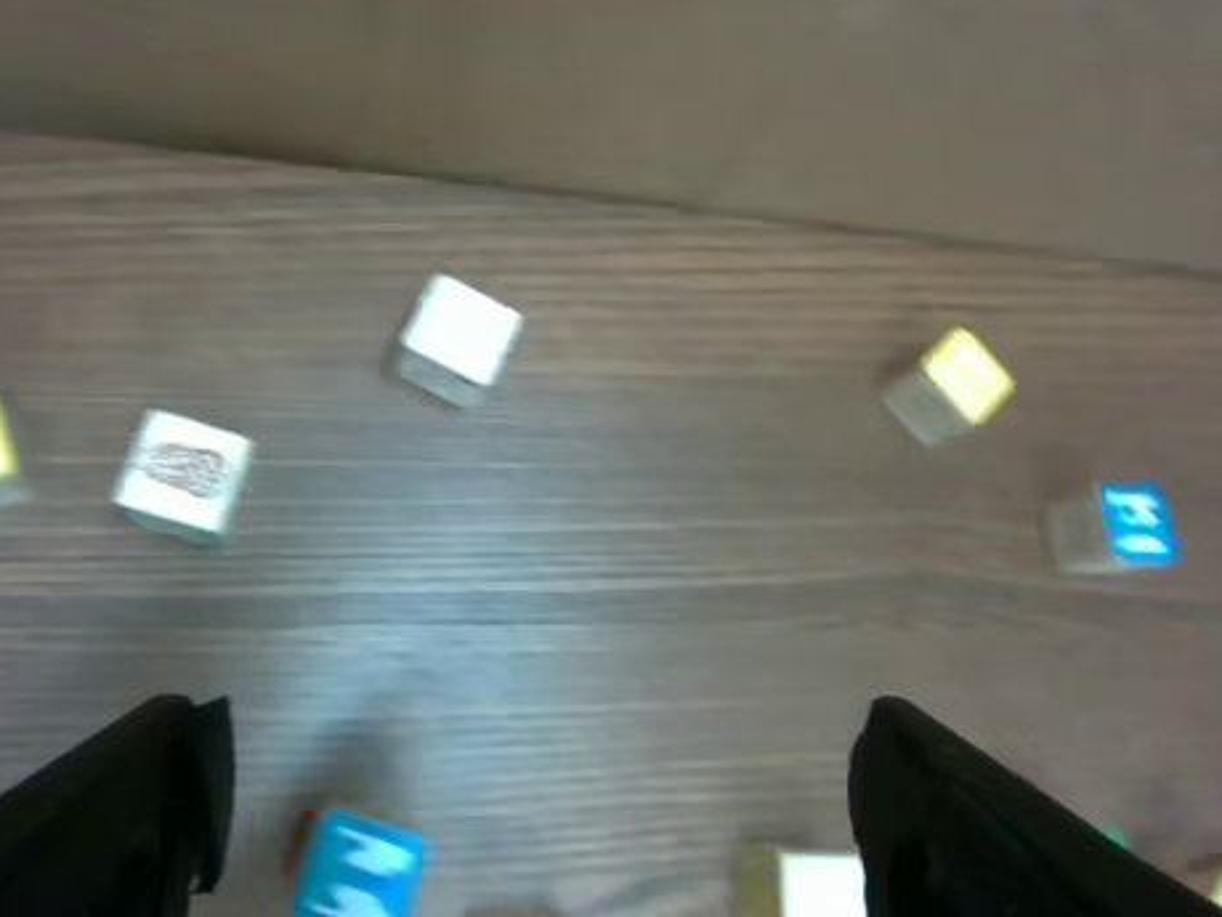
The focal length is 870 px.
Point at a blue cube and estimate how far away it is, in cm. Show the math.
Position in the image: (354, 862)
Endpoints: (301, 862), (421, 862)
Size in the image = 421 − 301 = 120 px
Physical size ≈ 3.3 cm
Depth = focal length × physical size / size in the image = 870 × 3.3 / 120 = 23.9 cm
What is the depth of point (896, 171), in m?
0.351
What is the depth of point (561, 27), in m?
0.272
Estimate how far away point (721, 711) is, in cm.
31.1
